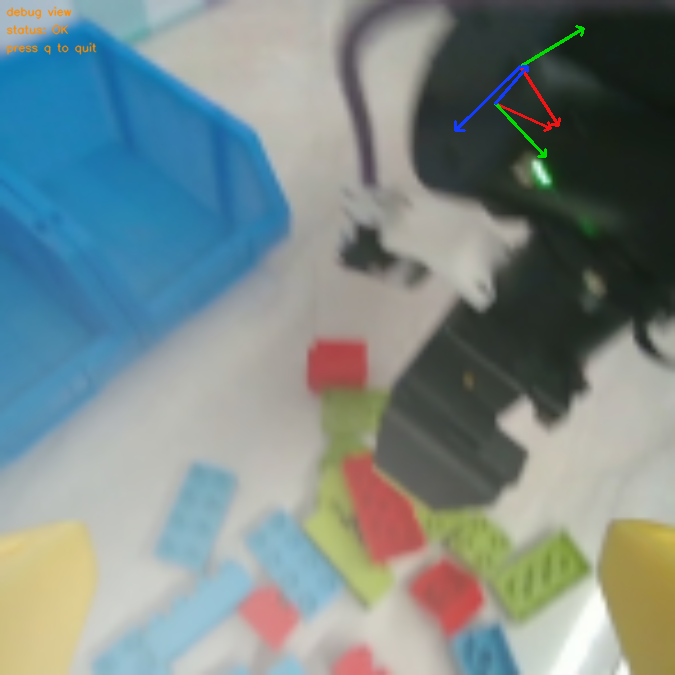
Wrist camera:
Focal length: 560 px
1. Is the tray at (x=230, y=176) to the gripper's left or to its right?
Left
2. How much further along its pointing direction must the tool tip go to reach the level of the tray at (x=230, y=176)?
~0.392 meters
